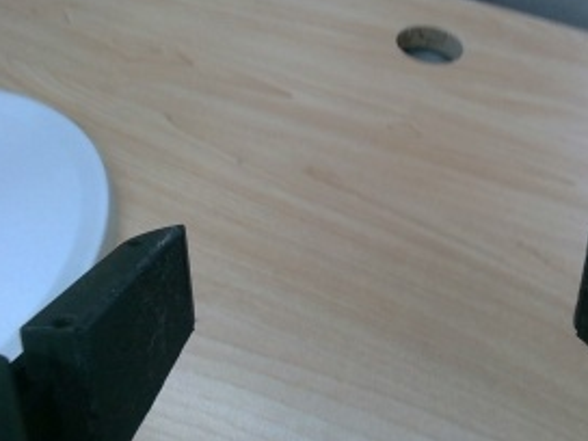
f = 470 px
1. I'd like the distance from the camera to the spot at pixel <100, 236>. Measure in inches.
It's roughly 8.5 in from the lens.
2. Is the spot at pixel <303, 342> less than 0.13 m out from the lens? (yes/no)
no
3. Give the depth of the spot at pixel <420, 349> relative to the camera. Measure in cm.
It's roughly 19.5 cm from the lens.
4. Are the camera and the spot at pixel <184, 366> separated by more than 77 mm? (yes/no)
yes
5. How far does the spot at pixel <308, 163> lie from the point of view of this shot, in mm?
Roughly 260 mm.
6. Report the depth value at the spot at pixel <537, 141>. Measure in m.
It's 0.274 m away.
